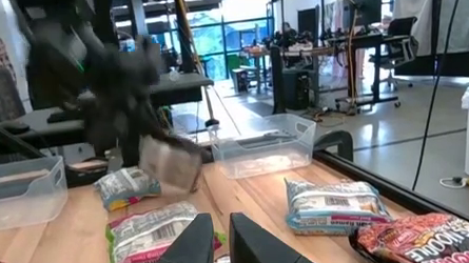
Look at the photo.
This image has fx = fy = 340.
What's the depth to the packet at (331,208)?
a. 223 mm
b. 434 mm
b.
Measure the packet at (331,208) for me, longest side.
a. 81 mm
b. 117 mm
b.
